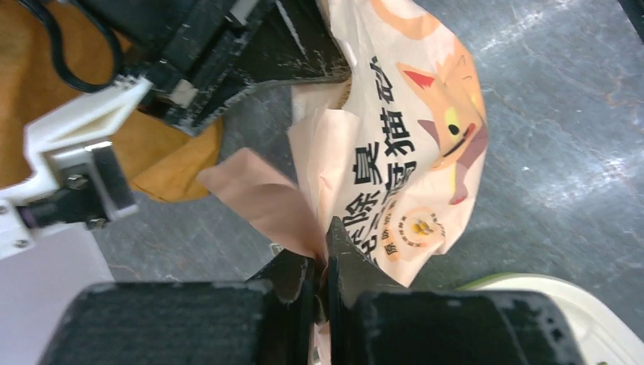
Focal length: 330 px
From where the picture was taken, the surface at x=517, y=99 is about 31 cm away.
From where the picture was taken, the surface at x=606, y=147 is about 29 cm away.
Relative to the camera, the surface at x=172, y=201 sits at a depth of 43 cm.
